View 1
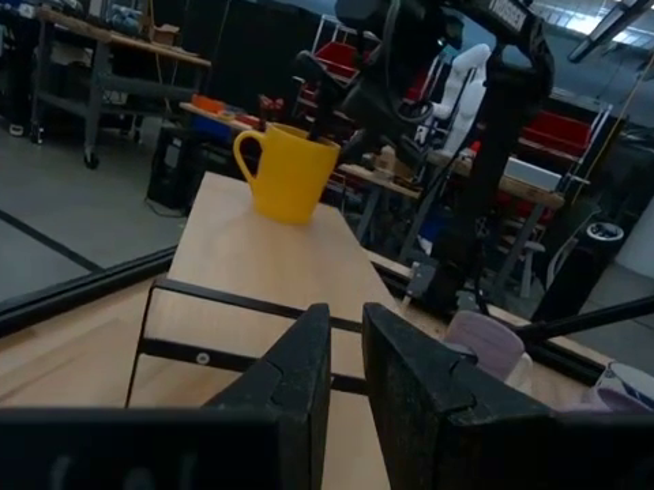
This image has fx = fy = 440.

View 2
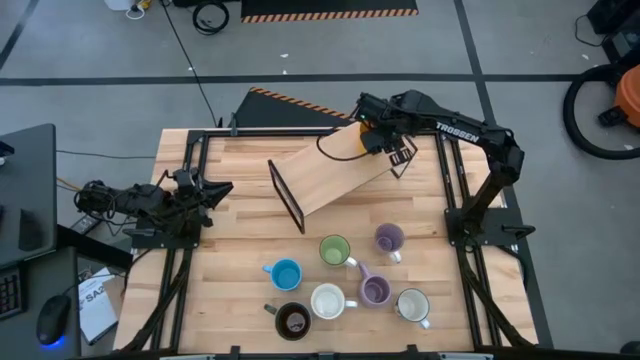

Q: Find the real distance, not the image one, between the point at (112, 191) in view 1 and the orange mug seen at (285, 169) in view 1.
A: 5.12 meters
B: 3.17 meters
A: B
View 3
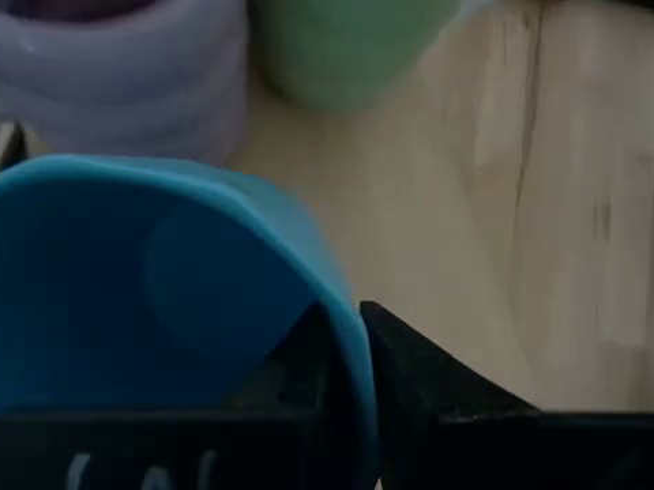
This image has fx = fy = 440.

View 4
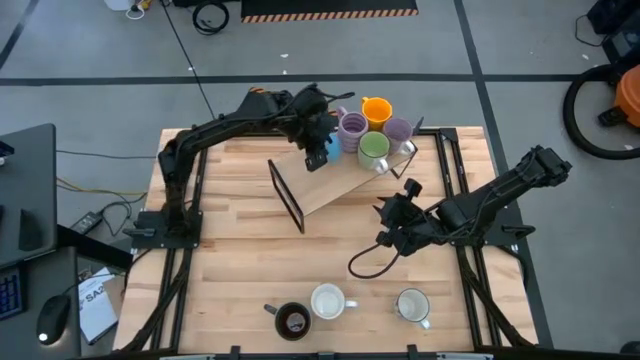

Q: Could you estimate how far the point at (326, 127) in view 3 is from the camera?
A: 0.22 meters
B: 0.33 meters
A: A
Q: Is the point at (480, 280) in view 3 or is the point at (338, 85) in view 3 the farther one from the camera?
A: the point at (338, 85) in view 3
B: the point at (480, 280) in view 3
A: B
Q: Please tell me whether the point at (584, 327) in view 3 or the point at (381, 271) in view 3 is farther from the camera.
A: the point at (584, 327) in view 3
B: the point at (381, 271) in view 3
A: A
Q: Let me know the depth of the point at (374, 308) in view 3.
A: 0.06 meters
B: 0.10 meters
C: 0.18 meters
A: B
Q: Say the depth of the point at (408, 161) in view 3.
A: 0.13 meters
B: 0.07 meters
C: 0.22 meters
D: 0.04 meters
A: C
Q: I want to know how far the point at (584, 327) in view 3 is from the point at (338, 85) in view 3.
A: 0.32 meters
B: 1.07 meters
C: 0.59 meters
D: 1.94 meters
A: A
